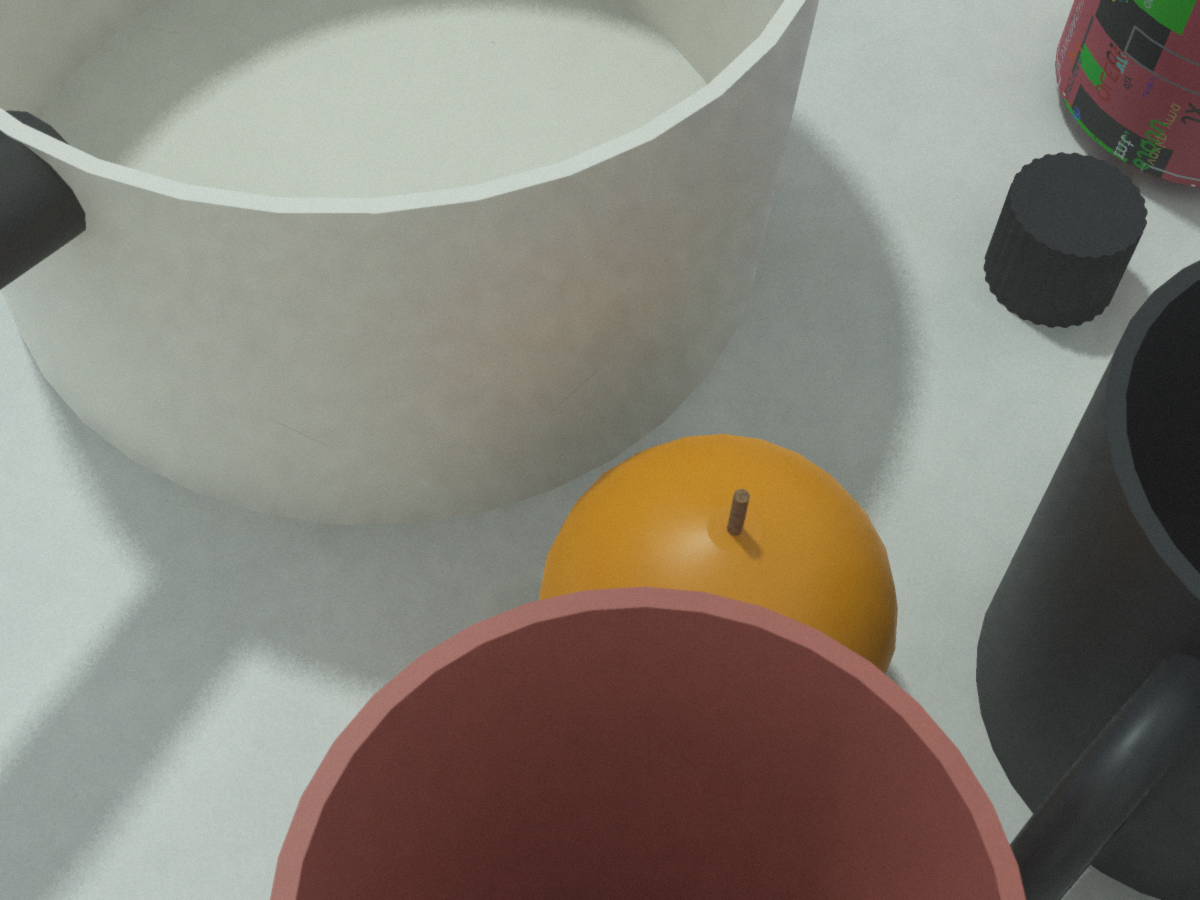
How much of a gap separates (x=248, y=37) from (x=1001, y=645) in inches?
8.72

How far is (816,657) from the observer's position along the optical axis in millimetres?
224

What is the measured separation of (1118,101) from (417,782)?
0.236 meters

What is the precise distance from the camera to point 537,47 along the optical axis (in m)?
0.404

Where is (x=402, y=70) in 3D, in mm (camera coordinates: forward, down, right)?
(399, -87, -45)

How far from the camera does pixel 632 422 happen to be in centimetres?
34.2

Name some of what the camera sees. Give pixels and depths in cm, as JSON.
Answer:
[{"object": "cap", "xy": [1064, 239], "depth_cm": 35.4}]

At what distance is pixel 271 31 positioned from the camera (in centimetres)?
40.3

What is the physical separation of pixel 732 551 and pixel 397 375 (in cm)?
6.6

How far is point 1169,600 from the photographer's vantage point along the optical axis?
245mm

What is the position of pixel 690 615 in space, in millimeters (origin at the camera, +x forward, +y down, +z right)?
(227, 22, 12)

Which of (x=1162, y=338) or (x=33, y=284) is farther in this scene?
(x=33, y=284)

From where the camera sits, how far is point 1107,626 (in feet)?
0.862

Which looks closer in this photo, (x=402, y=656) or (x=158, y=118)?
(x=402, y=656)

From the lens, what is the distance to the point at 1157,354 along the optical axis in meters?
0.286

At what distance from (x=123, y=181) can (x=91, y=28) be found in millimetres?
152

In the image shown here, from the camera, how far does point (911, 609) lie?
333mm

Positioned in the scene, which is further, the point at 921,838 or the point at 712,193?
the point at 712,193
